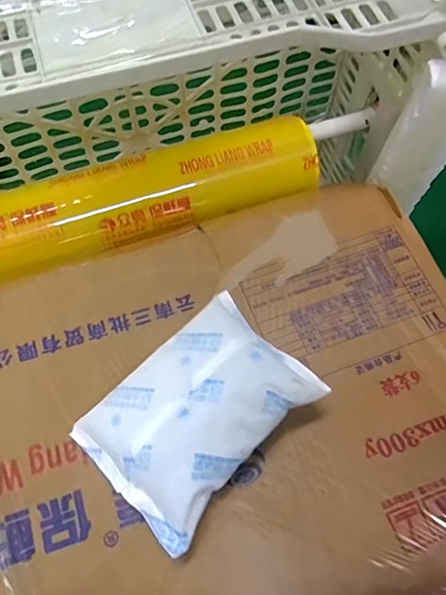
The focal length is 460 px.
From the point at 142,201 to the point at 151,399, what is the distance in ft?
0.715

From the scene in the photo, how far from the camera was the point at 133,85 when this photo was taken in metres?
0.461

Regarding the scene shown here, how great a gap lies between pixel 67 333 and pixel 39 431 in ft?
0.272

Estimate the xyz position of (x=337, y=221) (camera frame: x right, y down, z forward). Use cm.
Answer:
(11.3, -7.5, 45.3)

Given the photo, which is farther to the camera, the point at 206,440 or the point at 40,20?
the point at 40,20

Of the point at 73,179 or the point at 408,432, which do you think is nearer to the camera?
the point at 408,432

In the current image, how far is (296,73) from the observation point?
0.520 m

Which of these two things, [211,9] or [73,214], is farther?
[73,214]

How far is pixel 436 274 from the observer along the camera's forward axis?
42.7cm

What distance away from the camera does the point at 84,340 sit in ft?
1.293

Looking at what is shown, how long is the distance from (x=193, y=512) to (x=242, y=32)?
349 millimetres

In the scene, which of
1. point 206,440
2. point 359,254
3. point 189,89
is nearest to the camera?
point 206,440

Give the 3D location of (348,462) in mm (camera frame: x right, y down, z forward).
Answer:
(97, 127, 354)

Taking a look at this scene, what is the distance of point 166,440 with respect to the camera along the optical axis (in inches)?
12.00

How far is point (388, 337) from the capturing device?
1.316 ft

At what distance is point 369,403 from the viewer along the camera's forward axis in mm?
374

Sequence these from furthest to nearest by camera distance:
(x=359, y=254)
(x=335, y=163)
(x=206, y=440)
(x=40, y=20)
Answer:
(x=335, y=163) > (x=359, y=254) > (x=40, y=20) > (x=206, y=440)

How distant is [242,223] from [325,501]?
257mm

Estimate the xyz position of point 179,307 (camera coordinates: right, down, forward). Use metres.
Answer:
(-0.039, 0.009, 0.410)

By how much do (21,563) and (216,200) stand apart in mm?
352

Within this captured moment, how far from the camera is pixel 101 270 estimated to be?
1.410 feet

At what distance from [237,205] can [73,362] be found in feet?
0.756

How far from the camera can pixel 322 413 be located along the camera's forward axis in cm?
36.9
